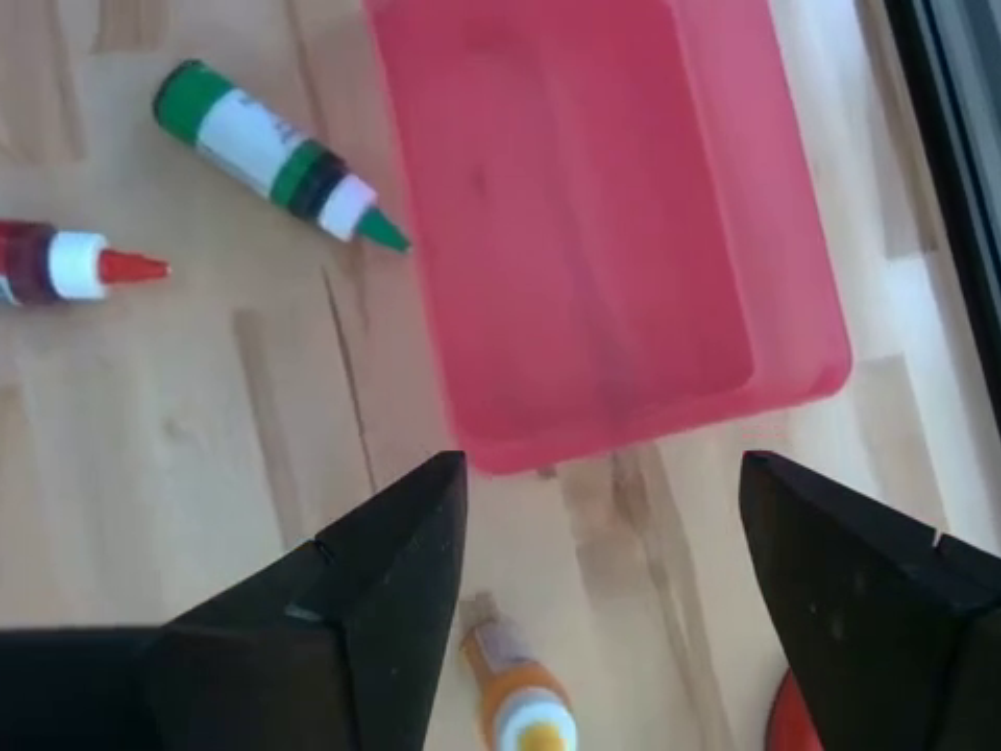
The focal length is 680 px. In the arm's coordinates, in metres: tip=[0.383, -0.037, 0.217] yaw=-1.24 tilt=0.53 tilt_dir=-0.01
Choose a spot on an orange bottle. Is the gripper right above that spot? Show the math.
Orange bottle: pixel (520, 681)
Where the gripper would land: (488, 479)
Offset right in the picture: about 0.006 m
Offset up in the picture: about -0.073 m
Picture right, in the arm's axes = (cos(yaw), sin(yaw)) = (cos(-1.24), sin(-1.24)) = (0.325, -0.946)
Picture up, in the arm's axes = (-sin(yaw), cos(yaw)) = (0.946, 0.325)
Move = offset right * picture right + offset up * picture up = 0.006 * (0.325, -0.946) + (-0.073) * (0.946, 0.325) = (-0.067, -0.029) m
Target = tip + move = (0.383, -0.037) + (-0.067, -0.029) = (0.316, -0.066) m
Distance to move = sqrt((-0.067)^2 + (-0.029)^2) = 0.073 m
Lined up (within 0.02 m)? 0.073 >= 0.02, so no
